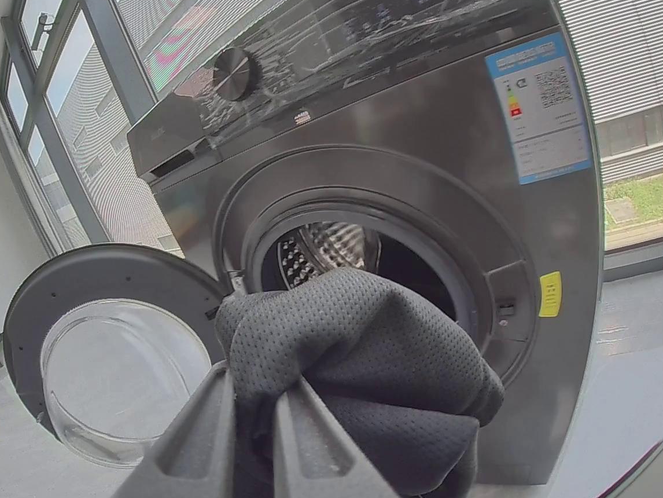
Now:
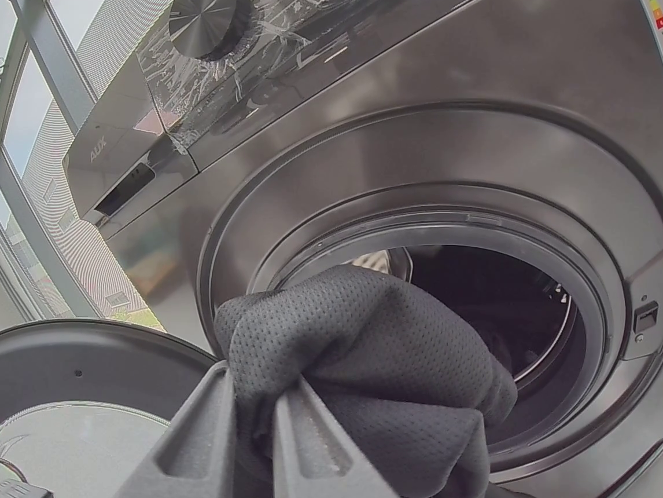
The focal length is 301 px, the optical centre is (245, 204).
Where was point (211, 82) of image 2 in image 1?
[234, 113]
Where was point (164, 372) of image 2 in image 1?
[185, 285]
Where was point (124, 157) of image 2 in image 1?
[176, 143]
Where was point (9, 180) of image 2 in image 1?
[49, 127]
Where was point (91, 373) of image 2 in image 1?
[136, 280]
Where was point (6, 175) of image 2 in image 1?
[46, 122]
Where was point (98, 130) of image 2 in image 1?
[158, 122]
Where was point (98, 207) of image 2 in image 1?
[153, 171]
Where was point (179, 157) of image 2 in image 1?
[211, 150]
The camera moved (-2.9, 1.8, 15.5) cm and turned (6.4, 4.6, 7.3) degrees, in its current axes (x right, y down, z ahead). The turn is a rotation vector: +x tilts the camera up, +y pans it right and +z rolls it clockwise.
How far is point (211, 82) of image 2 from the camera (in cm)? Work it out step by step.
In image 1: (234, 113)
Lens distortion: small
Corrected for the turn = (234, 113) rotated by (-6.4, -4.6, -7.3) degrees = (201, 152)
Shift in y = 152 - 82 = 70 px
Pixels from centre = 152 - 204 = -52 px
Depth = (focal length * move down - pixels from centre * move ahead) / shift = (301 * 1.8 - (-52) * 15.5) / 70 = (541.8 - (-806)) / 70 = 1347.8 / 70 = 19.3 cm
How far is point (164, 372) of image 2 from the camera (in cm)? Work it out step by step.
In image 1: (185, 285)
Lens distortion: too large to triangulate
Depth: about 27.8 cm
